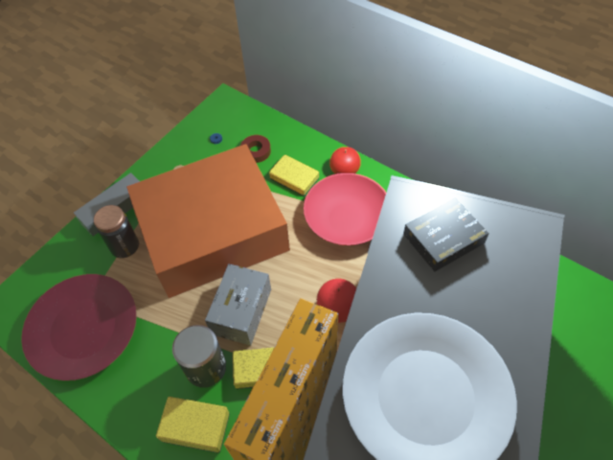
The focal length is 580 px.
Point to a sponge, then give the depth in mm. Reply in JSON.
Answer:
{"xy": [294, 175], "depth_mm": 1227}

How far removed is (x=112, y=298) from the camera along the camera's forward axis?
3.603ft

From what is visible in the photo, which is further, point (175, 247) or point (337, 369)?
point (175, 247)

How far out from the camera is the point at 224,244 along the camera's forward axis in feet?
3.446

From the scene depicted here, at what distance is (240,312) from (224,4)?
78.66 inches

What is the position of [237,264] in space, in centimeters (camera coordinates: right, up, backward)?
(-13.5, -6.8, -111.2)

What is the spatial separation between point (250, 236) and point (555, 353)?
580mm

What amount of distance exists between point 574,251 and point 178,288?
833 millimetres

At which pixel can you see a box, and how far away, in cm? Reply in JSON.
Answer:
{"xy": [238, 304], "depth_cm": 102.3}

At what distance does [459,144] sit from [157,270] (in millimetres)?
670

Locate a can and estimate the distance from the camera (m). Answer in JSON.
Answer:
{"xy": [199, 356], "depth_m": 0.925}

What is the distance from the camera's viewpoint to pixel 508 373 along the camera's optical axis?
0.717 meters

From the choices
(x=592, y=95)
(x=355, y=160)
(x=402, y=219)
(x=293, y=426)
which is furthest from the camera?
(x=355, y=160)

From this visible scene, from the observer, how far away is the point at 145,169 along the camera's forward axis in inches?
50.58

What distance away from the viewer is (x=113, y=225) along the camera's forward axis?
1068 millimetres

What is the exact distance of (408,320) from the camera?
0.762m

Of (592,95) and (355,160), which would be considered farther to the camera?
(355,160)

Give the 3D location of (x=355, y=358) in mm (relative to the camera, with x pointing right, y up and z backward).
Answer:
(63, -164, -735)

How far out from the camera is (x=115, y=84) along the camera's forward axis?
2.346m

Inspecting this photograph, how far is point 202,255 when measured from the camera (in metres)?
1.040
